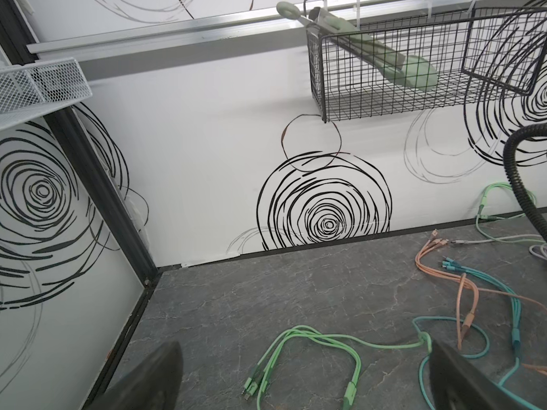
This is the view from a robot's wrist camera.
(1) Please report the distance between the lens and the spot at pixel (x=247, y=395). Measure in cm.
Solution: Somewhere near 37.3 cm.
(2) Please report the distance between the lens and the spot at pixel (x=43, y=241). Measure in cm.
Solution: Somewhere near 45.8 cm.
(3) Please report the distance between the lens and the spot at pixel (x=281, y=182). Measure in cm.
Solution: Somewhere near 58.3 cm.
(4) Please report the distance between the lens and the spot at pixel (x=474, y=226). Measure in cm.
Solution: Somewhere near 54.0 cm.
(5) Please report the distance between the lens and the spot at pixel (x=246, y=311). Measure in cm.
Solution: Somewhere near 49.5 cm.
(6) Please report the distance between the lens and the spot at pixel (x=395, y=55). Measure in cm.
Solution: Somewhere near 30.5 cm.
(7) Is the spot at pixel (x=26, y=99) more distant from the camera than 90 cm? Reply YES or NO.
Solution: NO
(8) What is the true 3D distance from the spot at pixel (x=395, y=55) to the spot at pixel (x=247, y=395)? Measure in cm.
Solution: 45.8 cm
